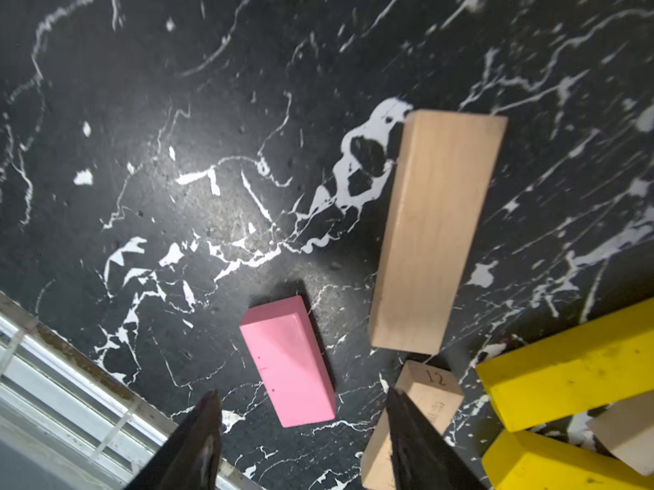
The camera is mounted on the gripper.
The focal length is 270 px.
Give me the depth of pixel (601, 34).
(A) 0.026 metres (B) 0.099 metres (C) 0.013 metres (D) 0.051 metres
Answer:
(B) 0.099 metres
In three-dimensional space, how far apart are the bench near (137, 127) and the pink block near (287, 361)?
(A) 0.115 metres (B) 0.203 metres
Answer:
(A) 0.115 metres
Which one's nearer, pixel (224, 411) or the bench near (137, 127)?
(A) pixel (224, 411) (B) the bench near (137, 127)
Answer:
(A) pixel (224, 411)
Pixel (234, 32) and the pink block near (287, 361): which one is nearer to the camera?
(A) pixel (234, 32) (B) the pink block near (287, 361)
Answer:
(A) pixel (234, 32)
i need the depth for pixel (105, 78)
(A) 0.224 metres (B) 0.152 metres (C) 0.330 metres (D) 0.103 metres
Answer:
(D) 0.103 metres
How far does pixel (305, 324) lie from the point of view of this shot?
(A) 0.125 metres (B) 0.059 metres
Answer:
(A) 0.125 metres
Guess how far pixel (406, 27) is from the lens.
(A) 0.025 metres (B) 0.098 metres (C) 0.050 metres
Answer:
(B) 0.098 metres
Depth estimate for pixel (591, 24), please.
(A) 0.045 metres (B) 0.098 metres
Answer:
(B) 0.098 metres
